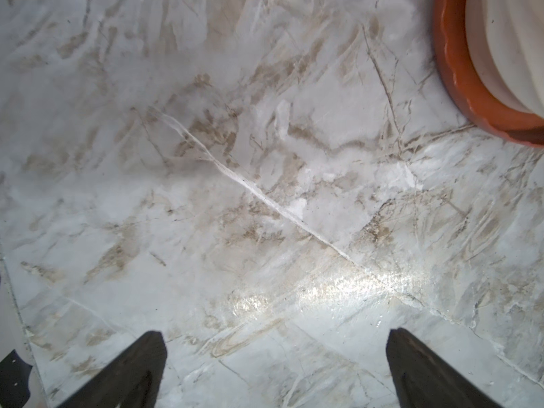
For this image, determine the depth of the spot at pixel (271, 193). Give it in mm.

206

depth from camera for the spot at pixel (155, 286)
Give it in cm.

20.9

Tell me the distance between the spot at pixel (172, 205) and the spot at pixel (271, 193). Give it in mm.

87

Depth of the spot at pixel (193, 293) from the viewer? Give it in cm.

21.2

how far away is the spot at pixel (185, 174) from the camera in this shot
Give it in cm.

19.9

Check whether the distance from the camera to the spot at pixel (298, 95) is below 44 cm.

Yes

